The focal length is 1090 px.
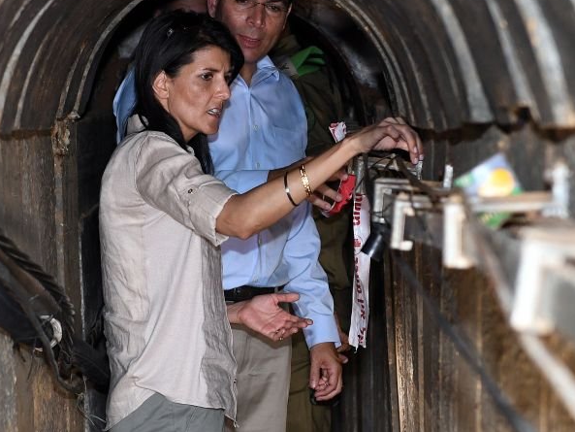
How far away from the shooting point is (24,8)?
3.03m

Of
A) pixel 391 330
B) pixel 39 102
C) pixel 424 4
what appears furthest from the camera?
pixel 391 330

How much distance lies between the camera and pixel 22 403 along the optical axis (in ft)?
11.5

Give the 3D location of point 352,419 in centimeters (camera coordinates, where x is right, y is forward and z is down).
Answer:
(36, 620, 115)

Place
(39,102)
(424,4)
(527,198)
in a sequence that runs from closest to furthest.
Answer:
(527,198)
(424,4)
(39,102)

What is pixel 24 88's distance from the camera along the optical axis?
342 cm

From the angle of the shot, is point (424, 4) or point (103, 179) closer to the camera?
point (424, 4)

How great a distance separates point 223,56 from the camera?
3824 mm

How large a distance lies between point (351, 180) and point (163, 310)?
4.07ft

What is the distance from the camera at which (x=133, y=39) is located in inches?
211

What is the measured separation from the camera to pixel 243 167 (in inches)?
188

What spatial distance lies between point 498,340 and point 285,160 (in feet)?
8.23

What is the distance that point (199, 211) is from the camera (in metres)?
3.20

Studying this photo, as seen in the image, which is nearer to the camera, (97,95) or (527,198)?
(527,198)

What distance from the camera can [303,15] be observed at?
5.64 meters

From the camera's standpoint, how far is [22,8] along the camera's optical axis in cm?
300

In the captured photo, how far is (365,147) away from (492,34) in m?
0.82

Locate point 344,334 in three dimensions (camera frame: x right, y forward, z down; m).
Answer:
(0.28, 5.44, 0.59)

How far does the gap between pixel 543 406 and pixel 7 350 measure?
5.88 feet

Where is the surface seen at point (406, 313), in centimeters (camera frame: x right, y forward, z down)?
(43, 400, 35)

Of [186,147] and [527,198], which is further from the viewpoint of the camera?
[186,147]

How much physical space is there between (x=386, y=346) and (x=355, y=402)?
1.18m

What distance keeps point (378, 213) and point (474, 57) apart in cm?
87
